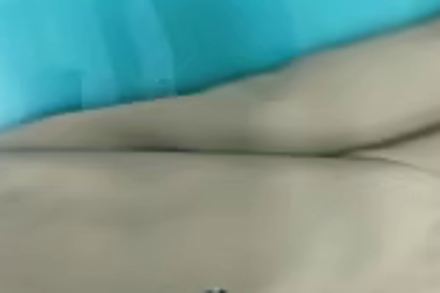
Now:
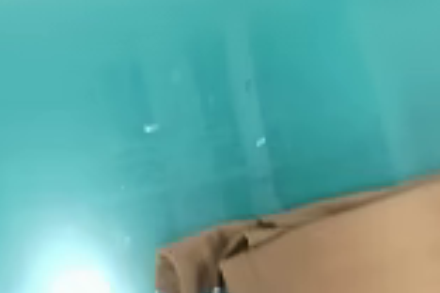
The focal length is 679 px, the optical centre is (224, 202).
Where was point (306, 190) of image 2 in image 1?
[147, 47]
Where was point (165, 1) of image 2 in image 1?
out of view
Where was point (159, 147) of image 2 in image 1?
out of view
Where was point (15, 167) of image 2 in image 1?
out of view
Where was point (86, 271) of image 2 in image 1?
out of view
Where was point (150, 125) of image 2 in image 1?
out of view
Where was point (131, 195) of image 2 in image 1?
out of view
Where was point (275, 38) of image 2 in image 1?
out of view
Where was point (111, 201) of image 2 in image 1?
out of view
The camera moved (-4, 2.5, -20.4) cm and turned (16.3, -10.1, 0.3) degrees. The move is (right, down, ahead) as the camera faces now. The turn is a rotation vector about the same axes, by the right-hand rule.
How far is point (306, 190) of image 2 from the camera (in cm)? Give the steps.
Same point in image 1: (147, 47)
Lens distortion: small
With the camera's turn undone = (147, 47) rotated by (-16.3, 10.1, -0.3) degrees = (268, 244)
Disparity in y = 244 − 190 = 54 px
Pixels from centre = 244 − 202 = 42 px
Depth = (focal length × move down − pixels from centre × move ahead) / disparity = (679 × 2.5 − 42 × (-20.4)) / 54 = (1697.5 − (-856.8)) / 54 = 2554.3 / 54 = 47.3 cm
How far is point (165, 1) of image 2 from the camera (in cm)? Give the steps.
Same point in image 1: out of view, so can't triangulate
Estimated depth ≈ 50.5 cm
